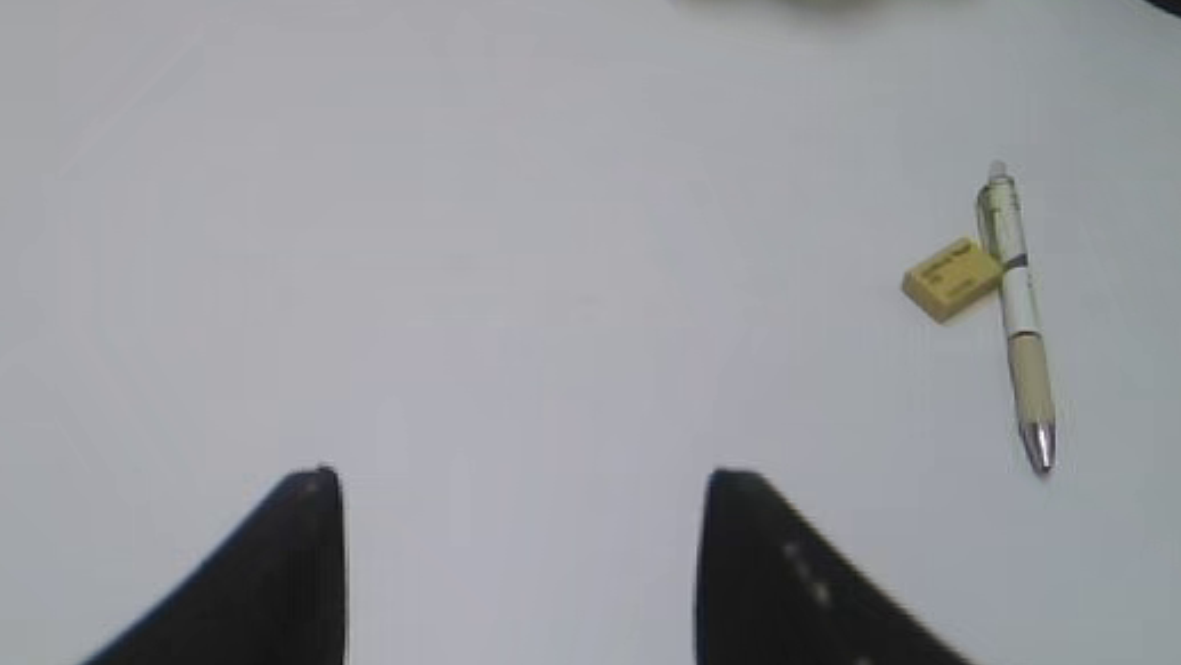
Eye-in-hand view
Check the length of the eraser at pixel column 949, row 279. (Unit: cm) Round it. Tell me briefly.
It's 3 cm long.
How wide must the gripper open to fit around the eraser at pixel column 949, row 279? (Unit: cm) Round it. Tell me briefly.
Just about 2 cm.
